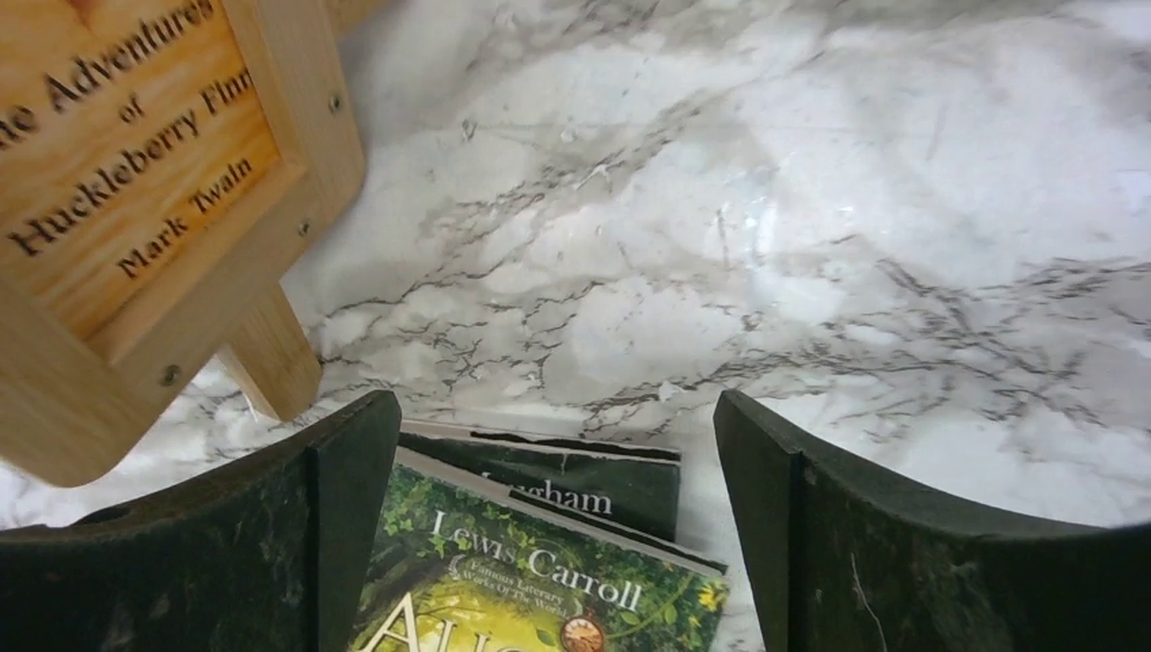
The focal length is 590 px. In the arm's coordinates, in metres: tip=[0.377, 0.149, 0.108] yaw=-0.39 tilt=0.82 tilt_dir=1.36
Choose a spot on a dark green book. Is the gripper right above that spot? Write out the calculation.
Dark green book: pixel (606, 478)
Spot straight below the gripper: (604, 358)
Offset right in the image ~ 0.003 m
Offset up in the image ~ -0.044 m
Image right, in the arm's axes = (cos(yaw), sin(yaw)) = (cos(-0.39), sin(-0.39)) = (0.925, -0.380)
Image up, in the arm's axes = (-sin(yaw), cos(yaw)) = (0.380, 0.925)
Move = offset right * image right + offset up * image up = 0.003 * (0.925, -0.380) + (-0.044) * (0.380, 0.925) = (-0.014, -0.042) m
Target = tip + move = (0.377, 0.149) + (-0.014, -0.042) = (0.363, 0.107) m
Distance to move = sqrt((-0.014)**2 + (-0.042)**2) = 0.044 m
Lined up (within 0.02 m)? 0.044 >= 0.02, so no
